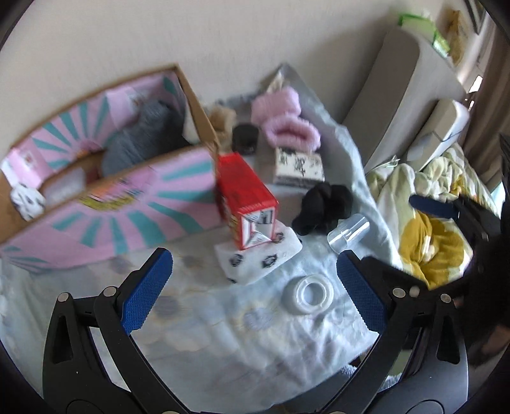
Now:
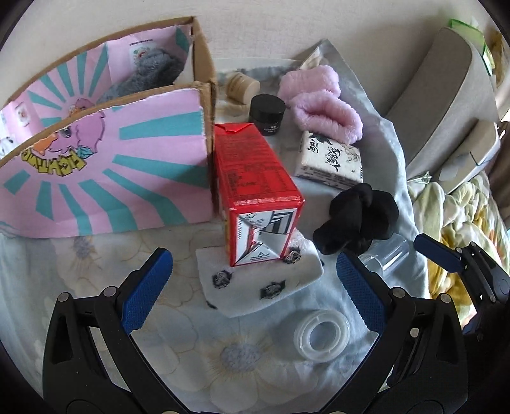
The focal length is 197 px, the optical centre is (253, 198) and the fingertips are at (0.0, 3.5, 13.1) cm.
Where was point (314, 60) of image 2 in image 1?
[277, 83]
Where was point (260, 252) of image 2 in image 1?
[257, 238]
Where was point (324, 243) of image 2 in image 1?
[300, 228]
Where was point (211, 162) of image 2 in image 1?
[217, 187]
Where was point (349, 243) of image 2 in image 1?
[318, 225]
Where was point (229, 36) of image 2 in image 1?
[206, 74]
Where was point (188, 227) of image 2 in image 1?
[204, 232]
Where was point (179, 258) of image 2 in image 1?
[201, 255]
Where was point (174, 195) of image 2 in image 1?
[193, 212]
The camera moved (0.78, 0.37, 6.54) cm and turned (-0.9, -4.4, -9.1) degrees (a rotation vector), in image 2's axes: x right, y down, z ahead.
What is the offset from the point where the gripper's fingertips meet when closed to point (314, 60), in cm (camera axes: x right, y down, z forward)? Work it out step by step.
In image 1: (277, 83)
Lens distortion: too large to triangulate
Estimated depth ≈ 21.2 cm
Right of the camera ≈ 8.2 cm
Down from the camera ≈ -18.8 cm
Offset = (right, down, depth) - fingertips = (8.2, -18.8, 21.2) - (0.0, 3.5, 13.1) = (8.2, -22.3, 8.1) cm
Is that point where the fingertips would close? no
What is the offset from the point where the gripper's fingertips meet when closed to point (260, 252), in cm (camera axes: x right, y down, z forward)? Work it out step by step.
In image 1: (257, 238)
Lens distortion: small
With the camera's turn undone = (257, 238) rotated by (0.9, 4.4, 9.1) degrees = (266, 236)
Parallax in y = 236 - 252 = -16 px
Pixels from centre = 236 - 198 = 38 px
Depth = (focal length * move down - pixels from centre * move ahead) / parallax = (197 * 0.37 - 38 * 6.54) / (-16) = (72.89 - 248.52) / (-16) = -175.63 / (-16) = 11.0 cm
Right of the camera = (x - centre x) * depth / focal length = (260 - 253) * 11.0 / 197 = 0.4 cm
Down from the camera = (y - centre y) * depth / focal length = (252 - 198) * 11.0 / 197 = 3.0 cm
Offset = (right, down, depth) - fingertips = (0.4, 3.0, 11.0) - (0.0, 3.5, 13.1) = (0.4, -0.5, -2.1) cm
Is that point where the fingertips would close? yes
